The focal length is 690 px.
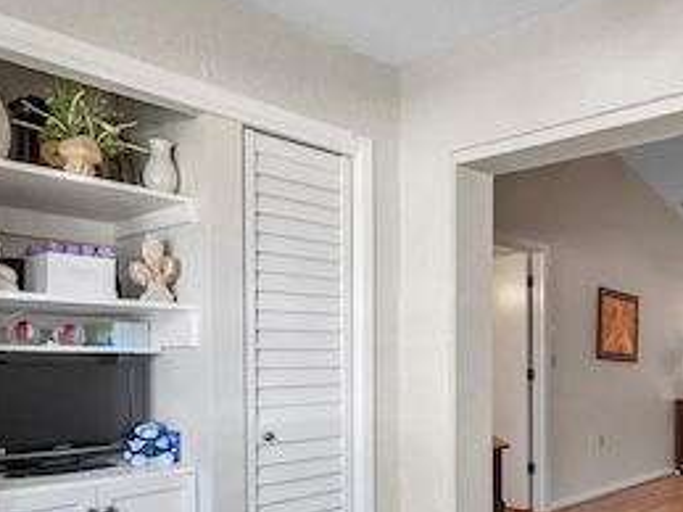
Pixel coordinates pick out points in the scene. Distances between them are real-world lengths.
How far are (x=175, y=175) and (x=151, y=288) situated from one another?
396 millimetres

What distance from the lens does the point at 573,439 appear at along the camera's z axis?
199 inches

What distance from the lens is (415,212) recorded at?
116 inches

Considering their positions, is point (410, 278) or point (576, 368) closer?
point (410, 278)

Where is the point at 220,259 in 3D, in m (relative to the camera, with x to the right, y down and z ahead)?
(-0.36, 0.03, 2.52)

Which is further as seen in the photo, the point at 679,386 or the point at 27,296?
the point at 679,386

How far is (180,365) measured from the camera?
2571mm

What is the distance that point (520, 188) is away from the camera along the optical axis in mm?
4855

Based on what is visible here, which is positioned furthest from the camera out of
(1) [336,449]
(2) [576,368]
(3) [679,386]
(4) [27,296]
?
(3) [679,386]

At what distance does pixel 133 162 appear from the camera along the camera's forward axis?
9.10ft

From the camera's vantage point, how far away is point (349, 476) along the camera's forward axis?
2.72 m

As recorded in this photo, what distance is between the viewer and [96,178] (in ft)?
8.17

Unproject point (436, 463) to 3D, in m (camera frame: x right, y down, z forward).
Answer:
(0.38, 0.83, 2.71)

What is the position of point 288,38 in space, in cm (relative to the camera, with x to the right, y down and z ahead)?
(-14, -76, 281)

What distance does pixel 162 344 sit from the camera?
8.68 ft

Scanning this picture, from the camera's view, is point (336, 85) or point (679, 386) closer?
point (336, 85)

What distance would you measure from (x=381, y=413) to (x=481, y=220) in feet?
2.94

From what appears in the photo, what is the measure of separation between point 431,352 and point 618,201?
358 cm

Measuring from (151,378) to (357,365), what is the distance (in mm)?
720

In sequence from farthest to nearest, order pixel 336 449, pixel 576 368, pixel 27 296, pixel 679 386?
pixel 679 386 → pixel 576 368 → pixel 336 449 → pixel 27 296

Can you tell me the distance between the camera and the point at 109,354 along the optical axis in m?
2.68

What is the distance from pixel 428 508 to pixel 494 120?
1553 mm

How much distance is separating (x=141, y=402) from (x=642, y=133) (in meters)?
2.02
